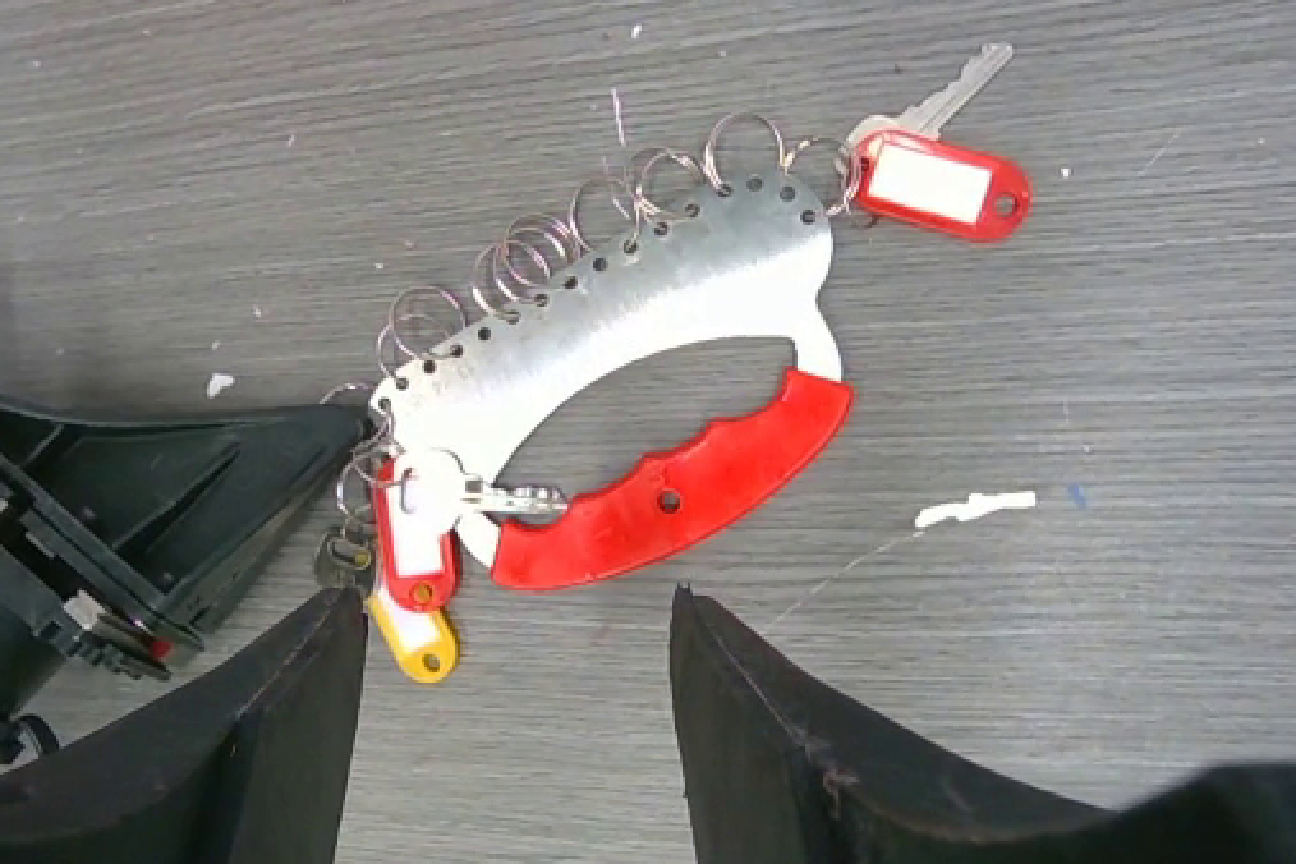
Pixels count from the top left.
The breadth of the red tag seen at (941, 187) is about 2 centimeters.
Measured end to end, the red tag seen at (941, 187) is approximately 4 centimeters.
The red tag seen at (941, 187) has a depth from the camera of 27 centimeters.
